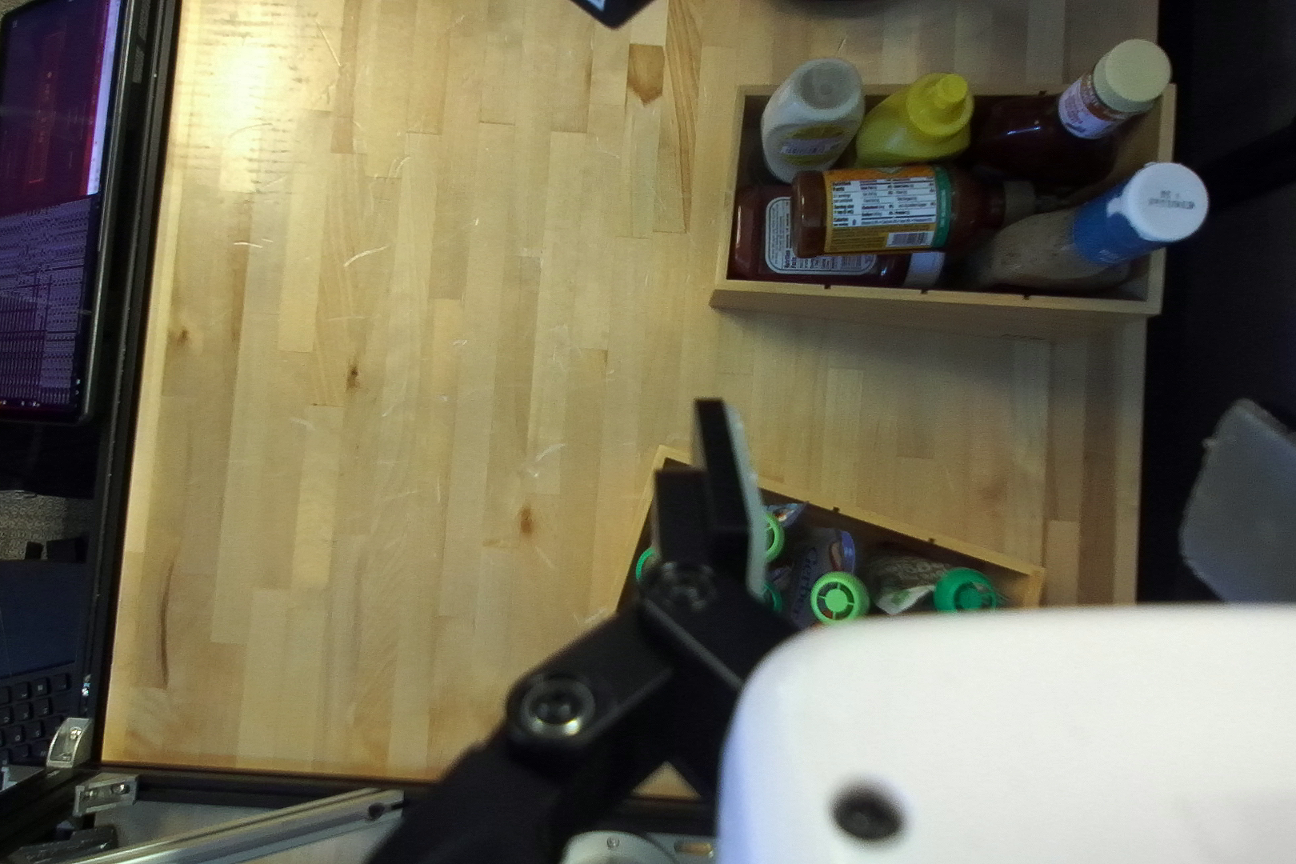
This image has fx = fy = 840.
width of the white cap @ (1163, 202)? 4.3 centimeters
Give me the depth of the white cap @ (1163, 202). 42.7 centimeters
